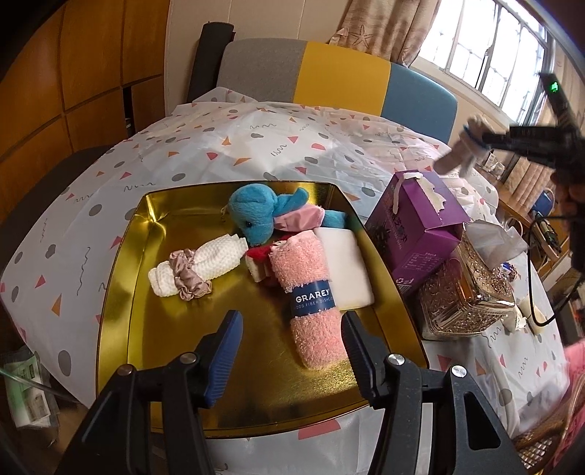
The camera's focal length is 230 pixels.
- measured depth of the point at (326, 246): 24.8 centimetres
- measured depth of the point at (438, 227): 17.3 centimetres
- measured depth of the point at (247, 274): 25.5 centimetres
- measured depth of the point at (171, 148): 41.9 centimetres
